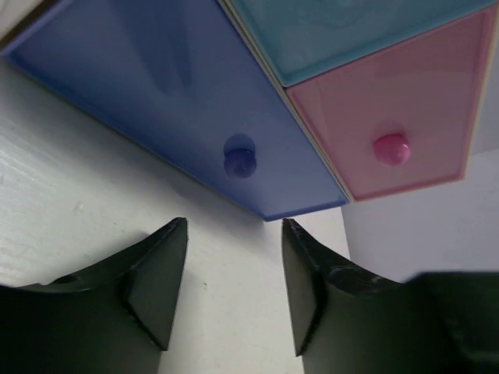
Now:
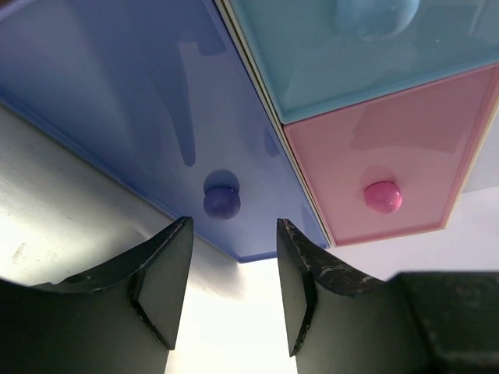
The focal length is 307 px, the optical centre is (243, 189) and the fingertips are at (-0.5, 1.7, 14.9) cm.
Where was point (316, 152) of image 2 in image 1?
[321, 111]
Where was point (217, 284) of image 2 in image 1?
[247, 241]
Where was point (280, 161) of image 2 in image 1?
[290, 122]
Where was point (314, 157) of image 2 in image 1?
[320, 116]
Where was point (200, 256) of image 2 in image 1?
[229, 215]
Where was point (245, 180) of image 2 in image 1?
[261, 142]
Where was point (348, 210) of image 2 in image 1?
[362, 165]
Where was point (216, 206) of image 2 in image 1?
[234, 168]
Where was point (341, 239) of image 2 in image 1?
[359, 195]
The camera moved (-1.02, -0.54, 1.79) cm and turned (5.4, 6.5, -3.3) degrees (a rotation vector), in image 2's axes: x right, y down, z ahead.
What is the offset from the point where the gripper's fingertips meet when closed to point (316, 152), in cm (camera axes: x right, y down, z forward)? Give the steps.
Same point in image 1: (321, 111)
Lens distortion: small
Corrected for the turn = (321, 111) rotated by (-5.4, -6.5, 3.3) degrees = (287, 146)
Shift in x = 287 − 316 = -29 px
Pixels from centre = 287 − 243 = 44 px
Depth = (focal length × move right − pixels from centre × move ahead) / shift = (307 × (-1.02) − 44 × 1.79) / (-29) = (-313.14 − 78.76) / (-29) = -391.9 / (-29) = 13.5 cm
Right of the camera = (x − centre x) × depth / focal length = (316 − 243) × 13.5 / 307 = 3.2 cm
Down from the camera = (y − centre y) × depth / focal length = (152 − 189) × 13.5 / 307 = -1.6 cm
Offset = (right, down, depth) − fingertips = (3.2, -1.6, 13.5) − (-0.5, 1.7, 14.9) = (3.7, -3.3, -1.4) cm
Between the fingers? no
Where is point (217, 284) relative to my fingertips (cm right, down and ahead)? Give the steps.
Same point in image 1: (247, 241)
Lens distortion: small, but the shift is too small to rely on once the turn is undone
Estimated depth ≈ 22.1 cm
Right of the camera = (x − centre x) × depth / focal length = (217 − 243) × 22.1 / 307 = -1.9 cm
Down from the camera = (y − centre y) × depth / focal length = (284 − 189) × 22.1 / 307 = 6.8 cm
Offset = (right, down, depth) − fingertips = (-1.9, 6.8, 22.1) − (-0.5, 1.7, 14.9) = (-1.4, 5.1, 7.2) cm
Between the fingers? no
